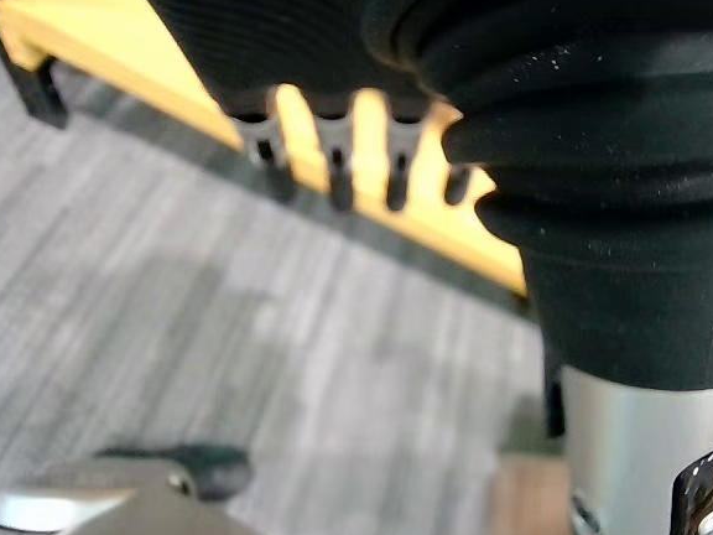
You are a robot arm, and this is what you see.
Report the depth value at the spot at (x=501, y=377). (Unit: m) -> 0.676 meters
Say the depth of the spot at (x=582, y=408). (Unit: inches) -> 3.2 inches
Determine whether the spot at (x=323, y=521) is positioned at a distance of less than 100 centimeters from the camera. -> yes
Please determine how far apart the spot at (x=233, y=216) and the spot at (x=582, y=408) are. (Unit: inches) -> 22.1 inches
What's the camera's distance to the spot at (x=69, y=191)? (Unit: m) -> 0.503 meters
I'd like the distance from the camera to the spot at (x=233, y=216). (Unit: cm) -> 57.7 centimeters
